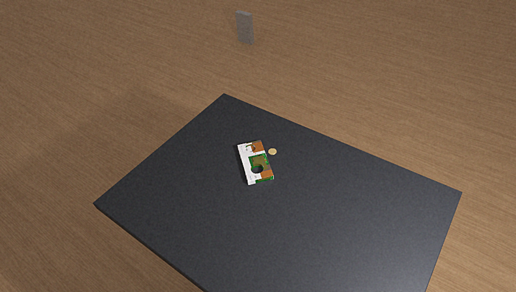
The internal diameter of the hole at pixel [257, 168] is 4 centimetres.
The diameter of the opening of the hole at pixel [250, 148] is 3 centimetres.
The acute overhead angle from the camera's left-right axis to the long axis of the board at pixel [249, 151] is 76°.
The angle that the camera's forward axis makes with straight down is 44°.
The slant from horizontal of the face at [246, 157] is 0°.
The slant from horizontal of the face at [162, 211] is 0°.
